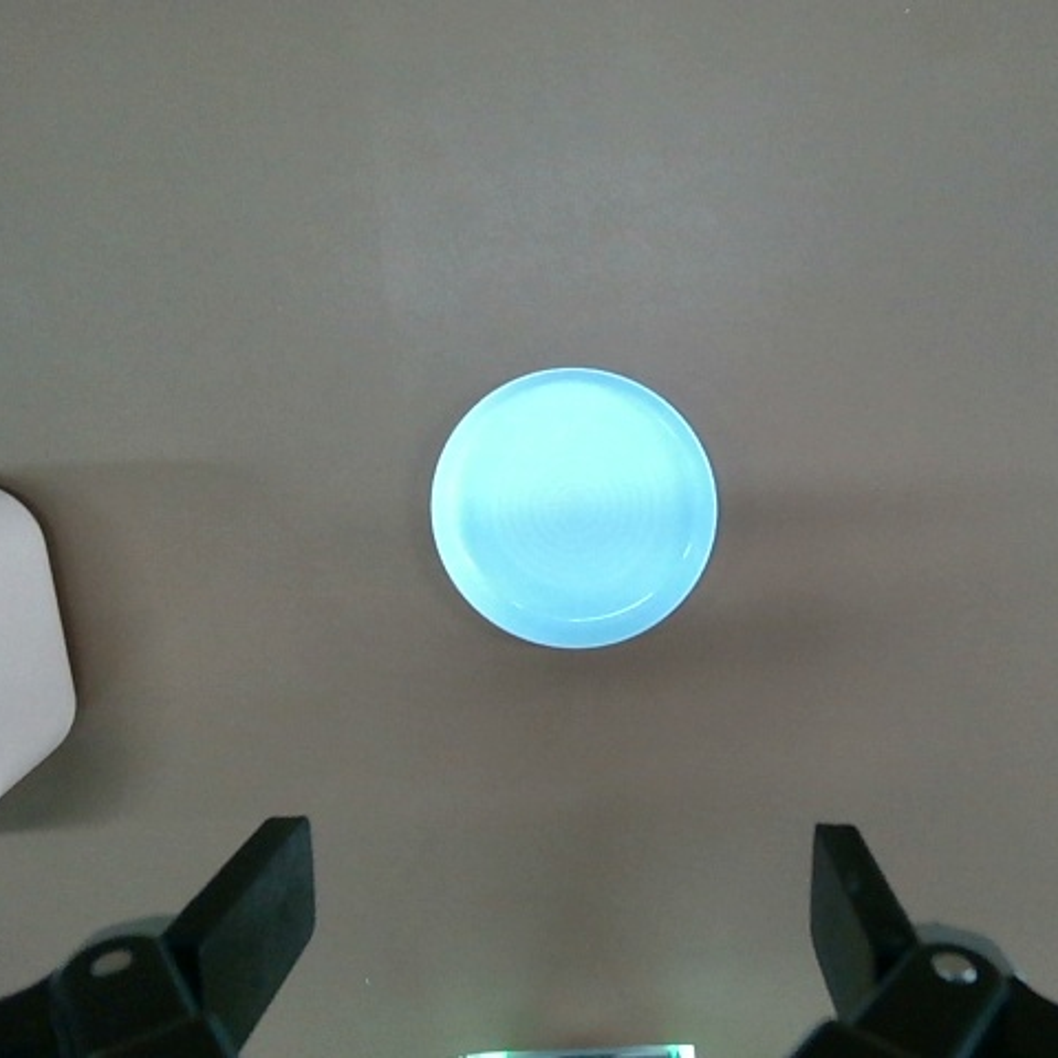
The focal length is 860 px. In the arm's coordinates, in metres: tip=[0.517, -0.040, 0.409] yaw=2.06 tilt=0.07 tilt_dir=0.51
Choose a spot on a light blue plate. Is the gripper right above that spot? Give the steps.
Light blue plate: pixel (574, 505)
Spot straight below the gripper: (603, 509)
Gap right in the image ~ -0.019 m
Gap up in the image ~ 0.003 m
Image right, in the arm's axes = (cos(yaw), sin(yaw)) = (cos(2.06), sin(2.06)) = (-0.470, 0.883)
Image up, in the arm's axes = (-sin(yaw), cos(yaw)) = (-0.883, -0.470)
Move = gap right * image right + gap up * image up = -0.019 * (-0.470, 0.883) + 0.003 * (-0.883, -0.470) = (0.006, -0.018) m
Target = tip + move = (0.517, -0.040) + (0.006, -0.018) = (0.523, -0.058) m
Length of the move = sqrt(0.006**2 + (-0.018)**2) = 0.019 m
Lined up (within 0.02 m)? 0.019 < 0.02, so yes
